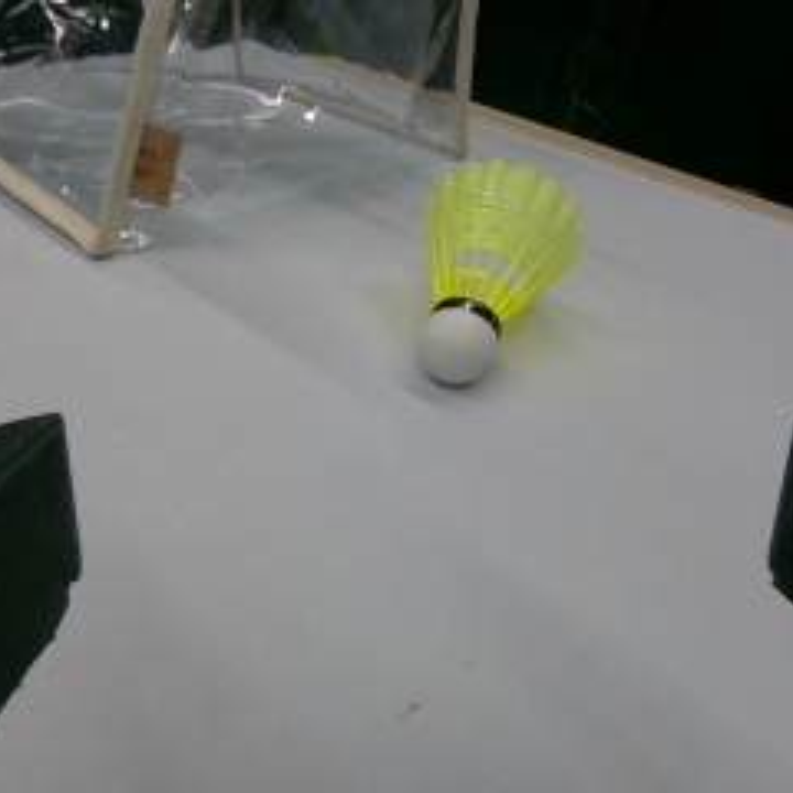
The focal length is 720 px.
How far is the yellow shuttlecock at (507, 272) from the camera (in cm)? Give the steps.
Real size ≈ 5.1 cm
Endpoints: (432, 271), (561, 274)
Size in the image = √((561 − 432)² + (274 − 271)²) = 129 px
Depth = focal length × real size / size in the image = 720 × 5.1 / 129 = 28.5 cm
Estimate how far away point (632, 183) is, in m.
0.437
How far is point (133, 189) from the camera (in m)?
0.307
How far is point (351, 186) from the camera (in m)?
0.399
